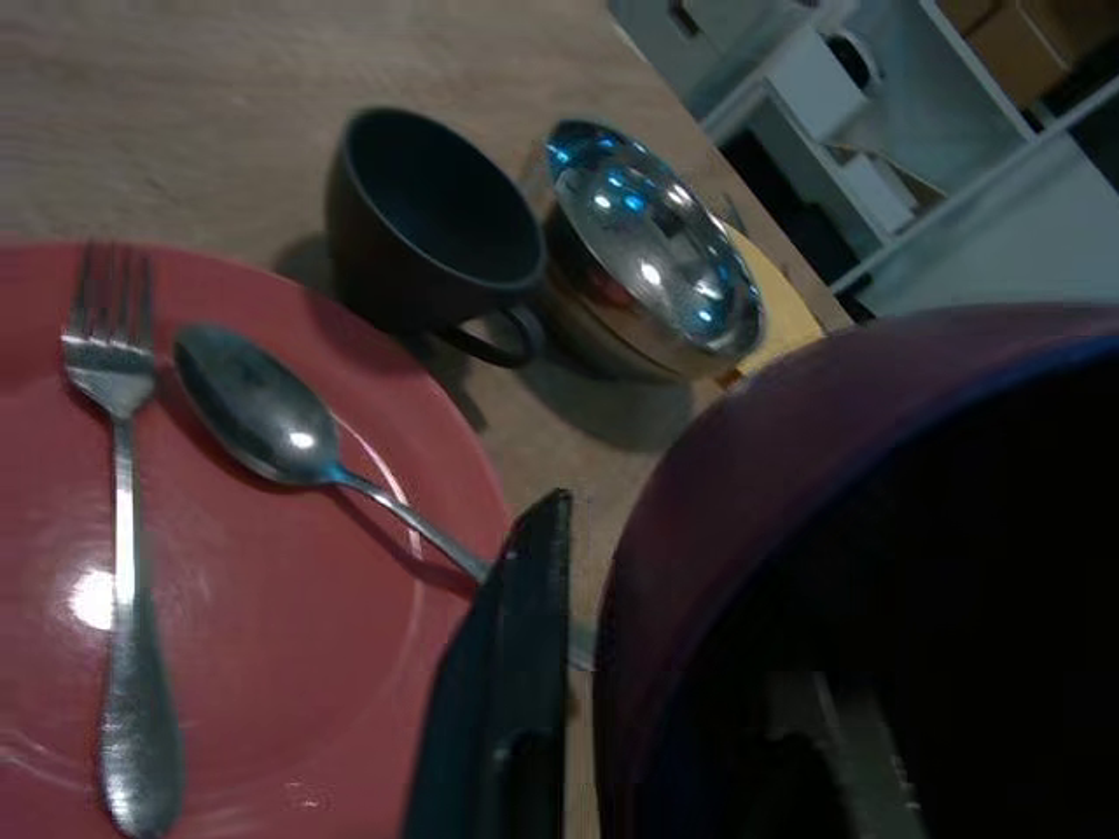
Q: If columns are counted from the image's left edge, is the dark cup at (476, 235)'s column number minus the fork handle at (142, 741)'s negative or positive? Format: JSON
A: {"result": "positive"}
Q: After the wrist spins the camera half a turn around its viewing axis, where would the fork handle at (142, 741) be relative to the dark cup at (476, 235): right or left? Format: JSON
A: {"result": "right"}
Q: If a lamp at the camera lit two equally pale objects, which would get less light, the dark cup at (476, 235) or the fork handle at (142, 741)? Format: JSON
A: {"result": "the dark cup"}
